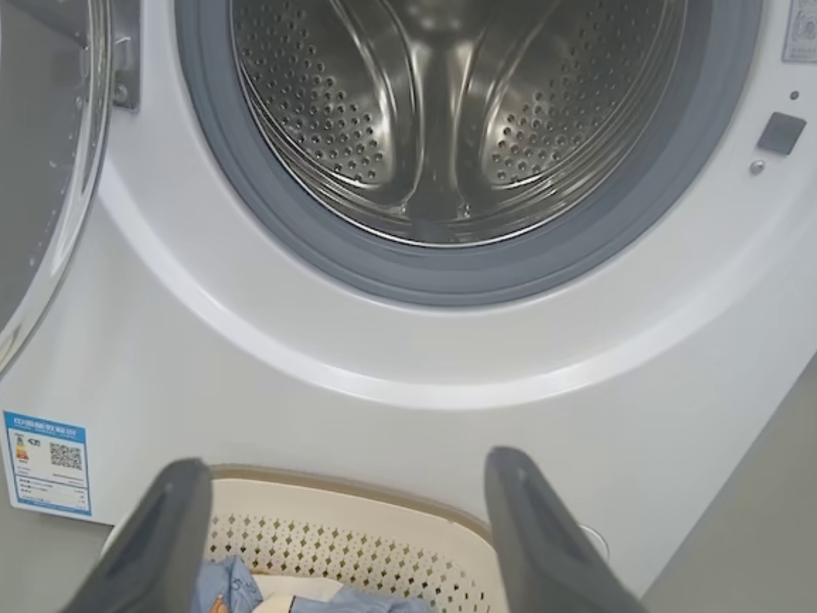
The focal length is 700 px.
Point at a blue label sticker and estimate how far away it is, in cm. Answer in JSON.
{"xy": [48, 445], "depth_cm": 55.1}
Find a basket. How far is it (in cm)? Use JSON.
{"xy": [395, 544], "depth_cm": 56.4}
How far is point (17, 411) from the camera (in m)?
0.532
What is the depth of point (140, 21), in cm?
38.2
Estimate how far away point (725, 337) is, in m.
0.465
